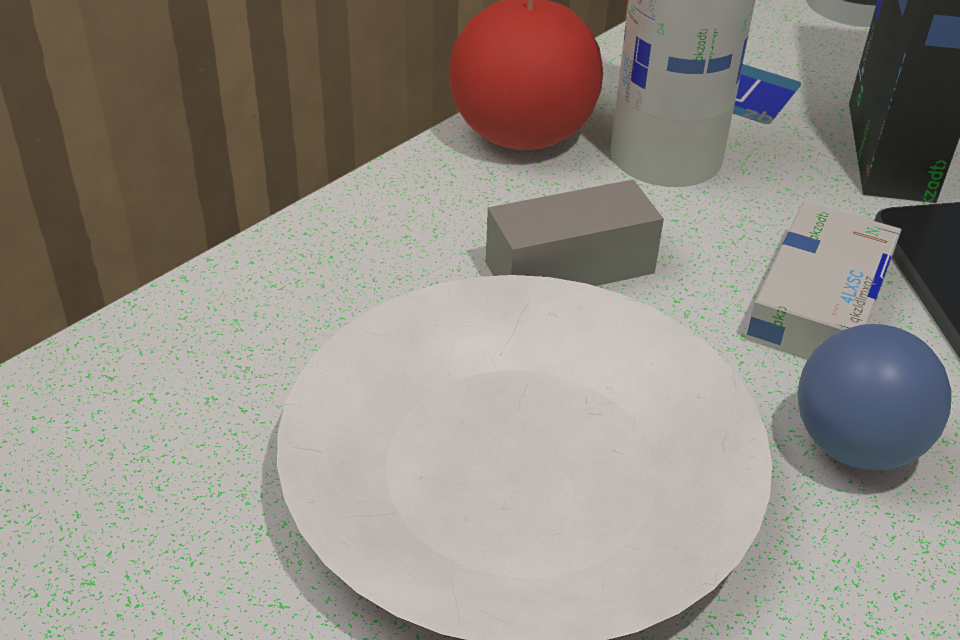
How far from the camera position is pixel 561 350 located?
0.50 m

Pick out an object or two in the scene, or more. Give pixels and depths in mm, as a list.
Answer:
- plate [524, 460]: 458 mm
- ball [874, 397]: 428 mm

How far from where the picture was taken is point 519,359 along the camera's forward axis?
19.57 inches

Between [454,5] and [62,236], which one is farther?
[454,5]

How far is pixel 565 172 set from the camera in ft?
2.00

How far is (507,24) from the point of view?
0.58 meters

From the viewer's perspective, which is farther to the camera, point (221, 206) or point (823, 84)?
point (221, 206)

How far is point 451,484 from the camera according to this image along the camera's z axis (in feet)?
1.47

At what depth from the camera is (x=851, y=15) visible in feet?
2.41

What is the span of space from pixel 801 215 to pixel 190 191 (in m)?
0.63

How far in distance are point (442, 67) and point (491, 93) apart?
64.0 cm

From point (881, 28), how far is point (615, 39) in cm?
16.9

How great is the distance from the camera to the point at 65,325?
38.99 inches

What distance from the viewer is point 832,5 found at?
738 millimetres

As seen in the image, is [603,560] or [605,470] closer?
[603,560]

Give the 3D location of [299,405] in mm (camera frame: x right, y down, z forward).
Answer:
(-70, 33, 452)

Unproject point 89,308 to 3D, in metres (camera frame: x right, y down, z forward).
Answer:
(-0.335, -0.010, 1.001)

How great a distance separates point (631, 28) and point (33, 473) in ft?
1.11
